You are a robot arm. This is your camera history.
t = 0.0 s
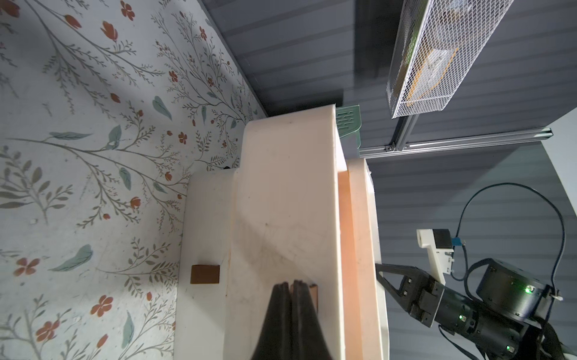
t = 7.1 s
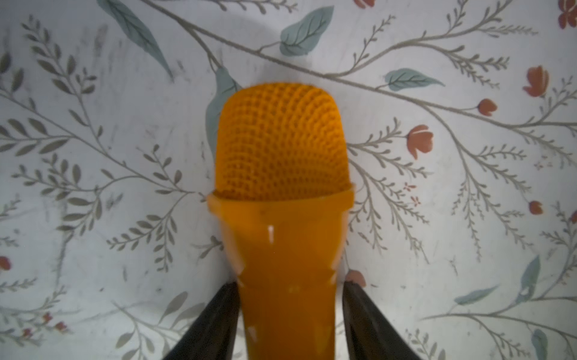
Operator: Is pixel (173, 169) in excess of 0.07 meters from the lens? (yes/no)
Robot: Yes.
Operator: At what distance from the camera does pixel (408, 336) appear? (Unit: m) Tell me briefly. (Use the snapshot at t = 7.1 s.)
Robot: Around 0.11 meters.
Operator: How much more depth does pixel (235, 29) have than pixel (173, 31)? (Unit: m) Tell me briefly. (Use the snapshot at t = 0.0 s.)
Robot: Pixel (235, 29) sits 0.15 meters further back.
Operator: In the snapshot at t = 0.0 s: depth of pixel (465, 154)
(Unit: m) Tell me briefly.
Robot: Roughly 0.78 meters from the viewpoint.
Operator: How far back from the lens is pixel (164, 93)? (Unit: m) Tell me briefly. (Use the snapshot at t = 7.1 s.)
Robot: That's 0.09 meters.
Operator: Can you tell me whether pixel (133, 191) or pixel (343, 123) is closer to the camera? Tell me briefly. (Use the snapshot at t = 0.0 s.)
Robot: I'd say pixel (133, 191).
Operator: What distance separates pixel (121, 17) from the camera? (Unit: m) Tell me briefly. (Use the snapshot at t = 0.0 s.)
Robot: I'd say 0.22 meters.
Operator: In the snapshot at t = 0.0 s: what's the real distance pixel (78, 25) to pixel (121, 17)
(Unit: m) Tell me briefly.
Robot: About 0.05 meters, straight-line.
